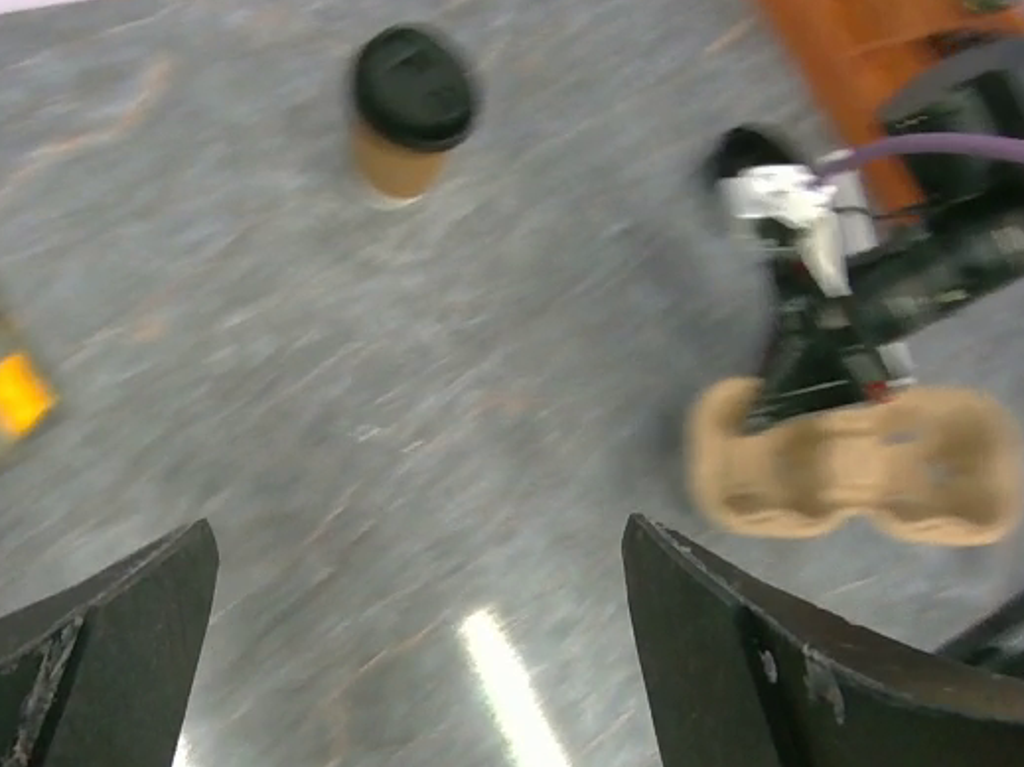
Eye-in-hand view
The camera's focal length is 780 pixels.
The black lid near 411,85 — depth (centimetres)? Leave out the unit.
48.6
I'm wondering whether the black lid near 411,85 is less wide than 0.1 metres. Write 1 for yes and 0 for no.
1
